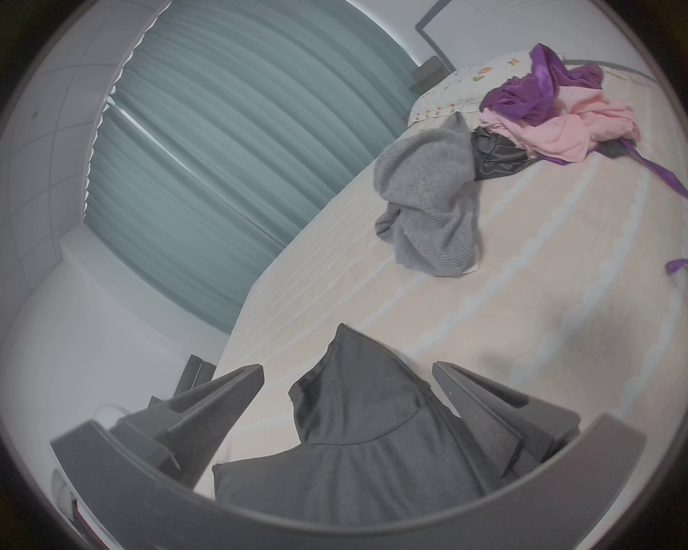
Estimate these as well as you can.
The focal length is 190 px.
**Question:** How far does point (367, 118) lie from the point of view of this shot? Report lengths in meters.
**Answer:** 1.045 meters.

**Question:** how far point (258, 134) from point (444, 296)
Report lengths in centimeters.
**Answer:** My estimate is 149.0 centimeters.

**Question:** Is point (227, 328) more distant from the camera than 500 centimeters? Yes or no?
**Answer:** no

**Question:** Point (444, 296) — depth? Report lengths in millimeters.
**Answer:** Somewhere near 185 millimeters.

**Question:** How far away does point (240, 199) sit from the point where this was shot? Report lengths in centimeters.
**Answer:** The camera is 129.5 centimeters from point (240, 199).

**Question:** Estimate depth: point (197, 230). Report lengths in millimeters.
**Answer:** Point (197, 230) sits about 1397 millimeters away.

